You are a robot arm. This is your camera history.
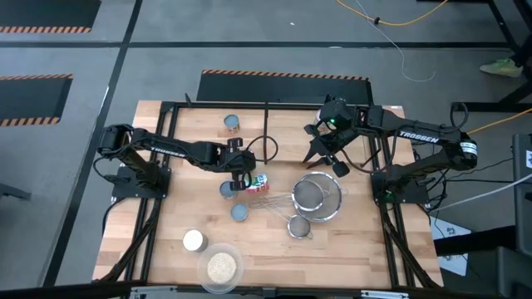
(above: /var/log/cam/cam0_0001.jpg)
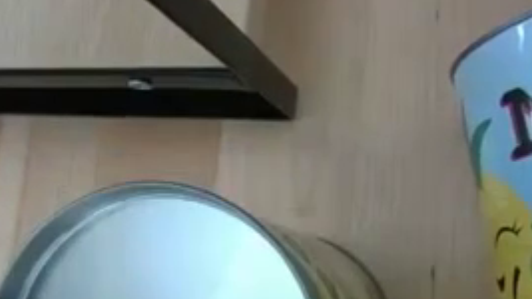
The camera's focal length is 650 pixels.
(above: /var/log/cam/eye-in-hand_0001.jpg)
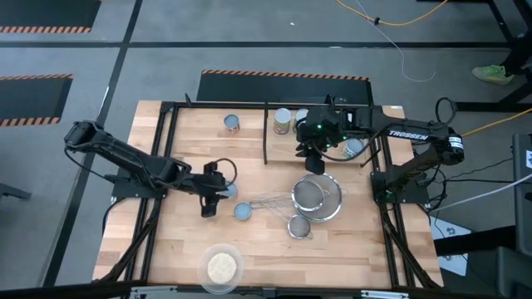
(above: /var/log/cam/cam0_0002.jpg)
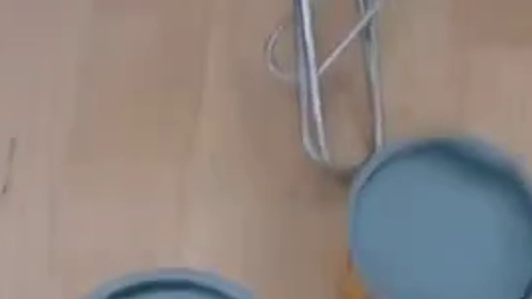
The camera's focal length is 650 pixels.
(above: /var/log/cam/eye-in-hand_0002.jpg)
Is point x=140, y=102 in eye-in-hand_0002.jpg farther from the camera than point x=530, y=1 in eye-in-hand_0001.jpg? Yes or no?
Yes
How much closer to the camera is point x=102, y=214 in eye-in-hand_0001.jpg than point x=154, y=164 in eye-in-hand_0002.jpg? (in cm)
11.3
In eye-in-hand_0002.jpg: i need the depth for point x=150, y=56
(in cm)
25.5
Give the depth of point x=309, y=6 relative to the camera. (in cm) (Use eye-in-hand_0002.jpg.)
24.6
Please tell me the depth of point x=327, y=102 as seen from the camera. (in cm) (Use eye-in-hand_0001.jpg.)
21.3
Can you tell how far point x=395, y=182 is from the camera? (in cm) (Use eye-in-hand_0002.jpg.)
20.1
